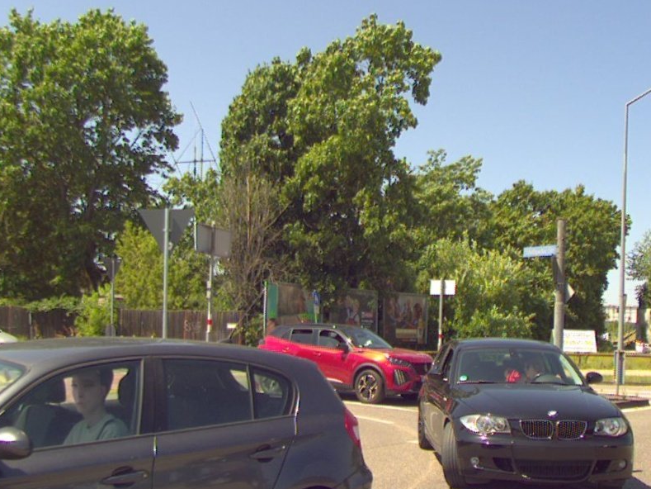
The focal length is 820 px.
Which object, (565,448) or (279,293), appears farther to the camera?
(279,293)

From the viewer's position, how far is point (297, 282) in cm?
4306

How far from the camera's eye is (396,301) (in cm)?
4318

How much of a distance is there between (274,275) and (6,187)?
86.6 ft

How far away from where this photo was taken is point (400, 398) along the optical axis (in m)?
17.4

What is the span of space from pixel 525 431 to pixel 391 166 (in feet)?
91.4

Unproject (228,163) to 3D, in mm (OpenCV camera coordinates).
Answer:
(-4891, -3865, 41867)

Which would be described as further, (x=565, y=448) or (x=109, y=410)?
(x=565, y=448)

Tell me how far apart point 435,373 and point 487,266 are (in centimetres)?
3968

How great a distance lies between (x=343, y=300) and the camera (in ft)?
125

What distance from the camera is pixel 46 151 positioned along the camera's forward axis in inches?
2005

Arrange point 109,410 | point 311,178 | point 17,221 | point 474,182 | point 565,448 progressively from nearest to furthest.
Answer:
1. point 109,410
2. point 565,448
3. point 311,178
4. point 17,221
5. point 474,182

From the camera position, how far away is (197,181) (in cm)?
4278

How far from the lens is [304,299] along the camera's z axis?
37.9m

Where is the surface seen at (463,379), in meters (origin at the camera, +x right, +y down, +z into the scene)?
(1.61, 1.51, 9.48)

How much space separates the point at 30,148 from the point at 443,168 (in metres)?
34.8

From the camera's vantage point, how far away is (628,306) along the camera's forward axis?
2904 centimetres

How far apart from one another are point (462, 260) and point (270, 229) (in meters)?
13.9

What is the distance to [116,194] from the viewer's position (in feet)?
175

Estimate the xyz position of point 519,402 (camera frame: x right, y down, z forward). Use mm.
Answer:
(1757, 1377, 7364)

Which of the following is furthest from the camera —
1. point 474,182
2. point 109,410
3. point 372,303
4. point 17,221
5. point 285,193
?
point 474,182

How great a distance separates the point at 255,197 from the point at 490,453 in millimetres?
31700

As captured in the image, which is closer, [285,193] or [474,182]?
[285,193]
